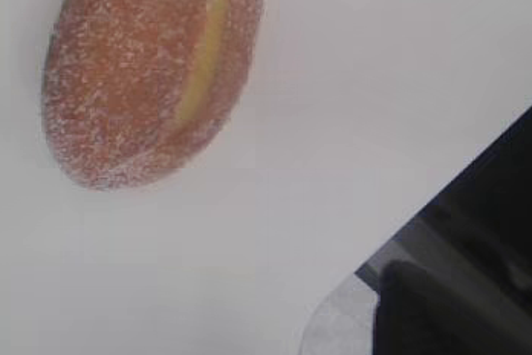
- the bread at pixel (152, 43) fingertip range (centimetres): 10.7
